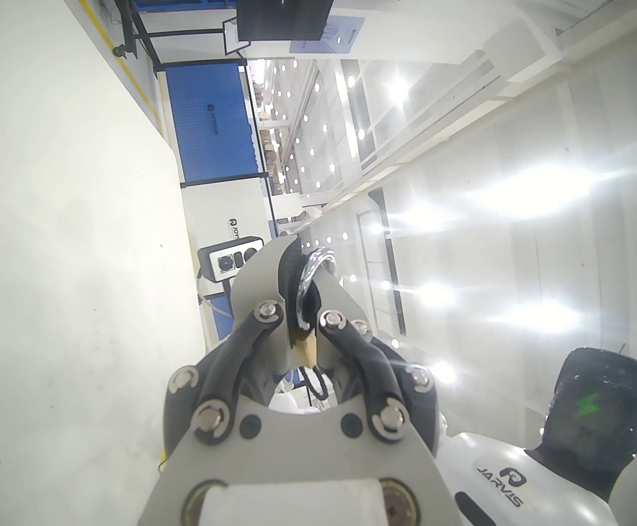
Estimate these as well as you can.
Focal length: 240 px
Tell me the distance between the camera and pixel <402, 101>.
=> It's roughly 13.8 feet from the lens.
what's the gap in depth from pixel <208, 219> to pixel <449, 83>
=> 1.7 feet more distance.
What depth would a depth sensor at the camera report for pixel <469, 44>?
=> Approximately 10.0 feet.
Range to pixel <260, 145>?
=> Looks like 10.3 feet.
What distance separates pixel <464, 83> from the camera?
=> I'd estimate 11.6 feet.
How long would a straight line from pixel <469, 44> to pixel <208, 219> be?
=> 14.3 feet or so.
how far away is pixel <464, 83> from pixel <518, 57>
=> Close to 3.2 feet.
